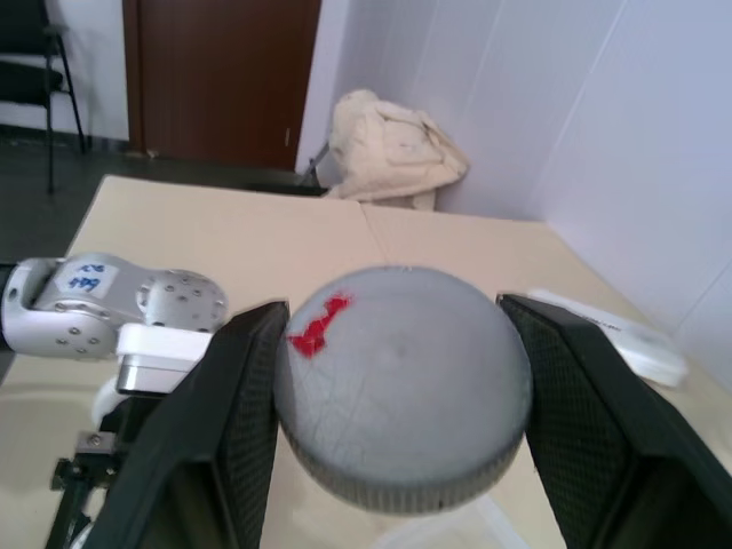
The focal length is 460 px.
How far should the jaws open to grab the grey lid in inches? 1.8
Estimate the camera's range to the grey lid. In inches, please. 3.1
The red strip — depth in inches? 3.3
